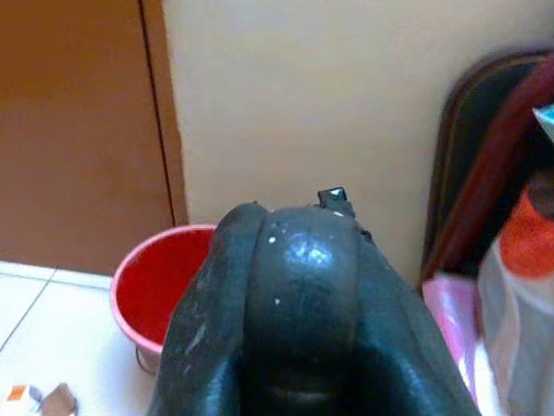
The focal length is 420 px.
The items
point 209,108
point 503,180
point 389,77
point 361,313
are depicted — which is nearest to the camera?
point 361,313

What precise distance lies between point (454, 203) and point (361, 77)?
232mm

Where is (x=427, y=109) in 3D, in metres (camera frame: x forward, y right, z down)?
(0.613, 0.221, -0.145)

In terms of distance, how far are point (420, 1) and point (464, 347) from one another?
0.446 m

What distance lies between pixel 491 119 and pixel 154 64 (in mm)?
493

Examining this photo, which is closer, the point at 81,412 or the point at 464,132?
the point at 464,132

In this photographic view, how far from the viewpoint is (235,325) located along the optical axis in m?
0.059

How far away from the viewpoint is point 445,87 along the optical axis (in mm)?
587

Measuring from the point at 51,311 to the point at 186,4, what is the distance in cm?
74.2

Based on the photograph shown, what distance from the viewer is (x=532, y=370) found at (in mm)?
425

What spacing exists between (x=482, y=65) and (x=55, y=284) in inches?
38.67

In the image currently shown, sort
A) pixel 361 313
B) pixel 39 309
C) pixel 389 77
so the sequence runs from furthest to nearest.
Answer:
1. pixel 39 309
2. pixel 389 77
3. pixel 361 313

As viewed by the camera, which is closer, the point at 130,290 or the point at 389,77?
the point at 389,77

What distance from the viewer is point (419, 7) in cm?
52.8

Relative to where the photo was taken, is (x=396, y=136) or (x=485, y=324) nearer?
(x=485, y=324)

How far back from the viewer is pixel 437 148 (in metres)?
0.615

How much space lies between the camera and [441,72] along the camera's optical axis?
575 mm

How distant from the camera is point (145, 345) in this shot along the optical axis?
1.956 feet

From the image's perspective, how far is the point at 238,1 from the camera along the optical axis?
1.814 feet

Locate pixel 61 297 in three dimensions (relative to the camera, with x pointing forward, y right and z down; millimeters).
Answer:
(953, -506, 211)

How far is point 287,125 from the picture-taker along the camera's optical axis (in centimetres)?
66.7

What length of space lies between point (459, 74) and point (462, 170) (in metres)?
0.133

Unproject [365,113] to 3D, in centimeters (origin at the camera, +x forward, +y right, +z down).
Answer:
(63.1, 13.4, -14.4)
